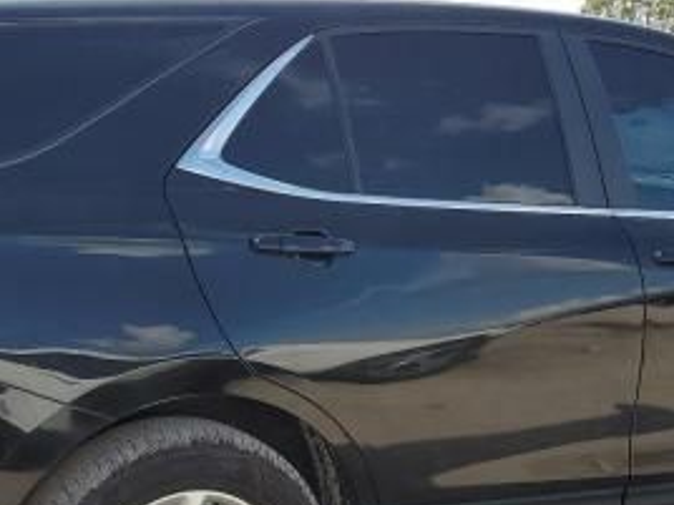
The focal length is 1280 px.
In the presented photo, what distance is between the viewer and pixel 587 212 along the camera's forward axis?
354 cm

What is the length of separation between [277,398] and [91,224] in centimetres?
60

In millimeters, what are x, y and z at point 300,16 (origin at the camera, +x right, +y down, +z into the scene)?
(-92, -596, 3324)

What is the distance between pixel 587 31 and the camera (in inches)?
148

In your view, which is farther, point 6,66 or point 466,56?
point 466,56

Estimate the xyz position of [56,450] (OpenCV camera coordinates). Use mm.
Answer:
(-614, 435, 2779)

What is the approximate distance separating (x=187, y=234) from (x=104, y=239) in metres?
0.20

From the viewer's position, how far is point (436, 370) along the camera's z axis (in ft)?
10.6

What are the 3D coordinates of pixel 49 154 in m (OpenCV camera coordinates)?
(-0.65, -0.22, 2.93)

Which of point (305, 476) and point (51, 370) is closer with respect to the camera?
point (51, 370)

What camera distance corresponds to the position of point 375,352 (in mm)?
3128

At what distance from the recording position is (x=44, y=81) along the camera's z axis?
9.83ft

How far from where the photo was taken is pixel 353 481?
3202mm

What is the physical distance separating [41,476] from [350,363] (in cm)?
79

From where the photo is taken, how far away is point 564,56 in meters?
3.67

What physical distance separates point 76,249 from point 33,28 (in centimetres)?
56

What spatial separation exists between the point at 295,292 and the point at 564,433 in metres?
0.92

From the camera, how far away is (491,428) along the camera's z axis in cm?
334

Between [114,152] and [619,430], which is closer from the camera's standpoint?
[114,152]

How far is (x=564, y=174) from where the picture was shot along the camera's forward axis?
355 cm

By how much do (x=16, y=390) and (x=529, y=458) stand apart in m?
1.41
